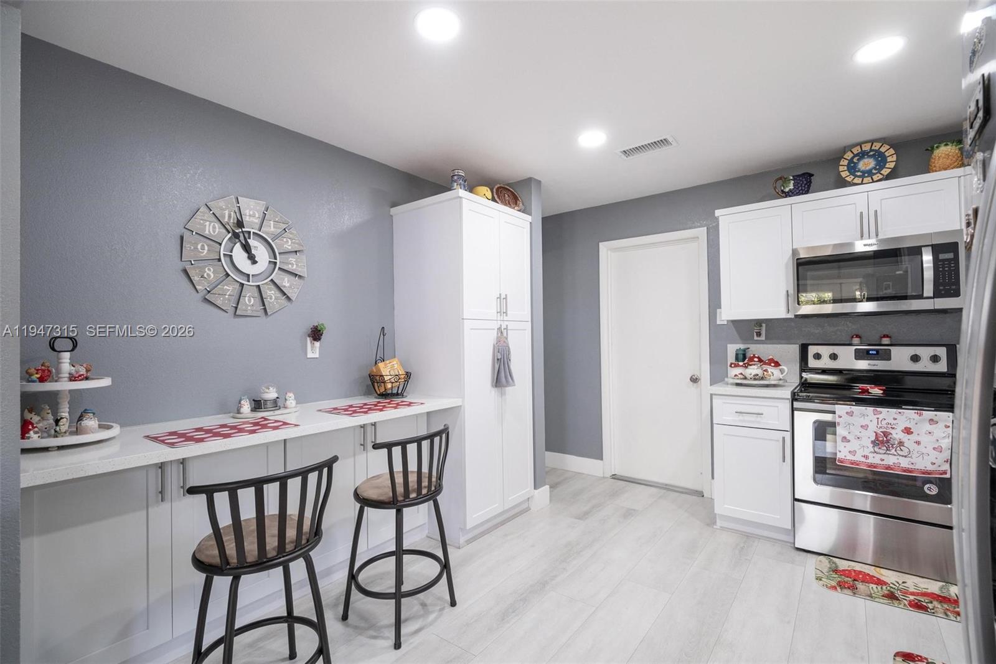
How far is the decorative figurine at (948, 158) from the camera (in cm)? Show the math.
Endpoints: (929, 159), (964, 159)
Real span ≈ 19.8 cm
Span in the image = 964 − 929 = 35 px
Focal length ≈ 440 px
Depth = focal length × real span ÷ span in the image = 440 × 19.8 ÷ 35 = 248.9 cm
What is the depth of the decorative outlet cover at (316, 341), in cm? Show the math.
Endpoints: (319, 322), (310, 357)
Real span ≈ 21.4 cm
Span in the image = √((319 − 310)² + (357 − 322)²) = 36 px
Depth = focal length × real span ÷ span in the image = 440 × 21.4 ÷ 36 = 261.6 cm
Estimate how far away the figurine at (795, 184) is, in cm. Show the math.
Endpoints: (772, 188), (812, 182)
Real span ≈ 26.8 cm
Span in the image = √((812 − 772)² + (188 − 182)²) = 40 px
Depth = focal length × real span ÷ span in the image = 440 × 26.8 ÷ 40 = 294.8 cm
